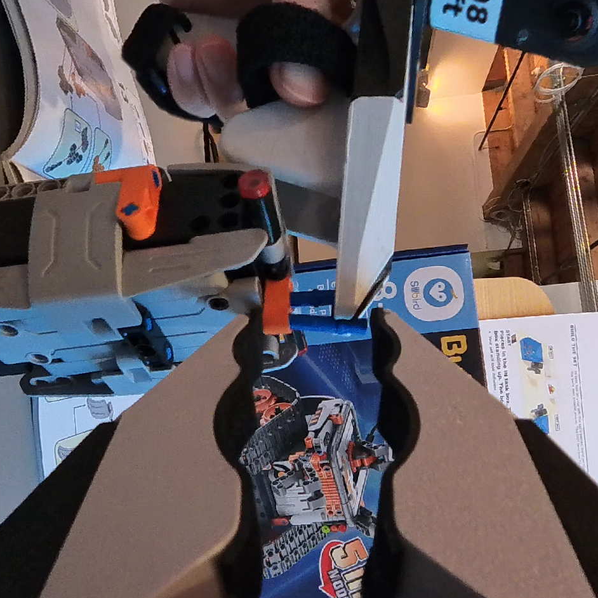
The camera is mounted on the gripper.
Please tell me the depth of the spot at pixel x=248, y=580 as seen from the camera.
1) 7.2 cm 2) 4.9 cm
1
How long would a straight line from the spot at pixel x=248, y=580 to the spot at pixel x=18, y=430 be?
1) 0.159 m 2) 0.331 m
1
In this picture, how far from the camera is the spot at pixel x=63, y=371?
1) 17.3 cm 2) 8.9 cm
1
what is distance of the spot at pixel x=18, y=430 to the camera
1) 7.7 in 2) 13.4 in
1
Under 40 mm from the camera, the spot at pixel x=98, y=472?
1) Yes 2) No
2
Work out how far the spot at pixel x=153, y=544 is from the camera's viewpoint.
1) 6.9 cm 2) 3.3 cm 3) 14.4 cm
1
